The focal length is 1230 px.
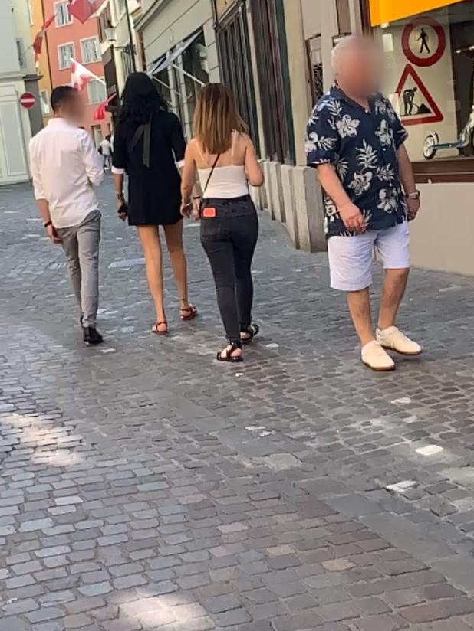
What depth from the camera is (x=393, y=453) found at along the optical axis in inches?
190

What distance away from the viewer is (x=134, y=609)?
11.4 ft

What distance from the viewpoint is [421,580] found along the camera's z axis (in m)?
3.53

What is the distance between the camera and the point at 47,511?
448 cm

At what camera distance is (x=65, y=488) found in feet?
15.6

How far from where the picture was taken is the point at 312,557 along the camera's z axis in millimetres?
3796
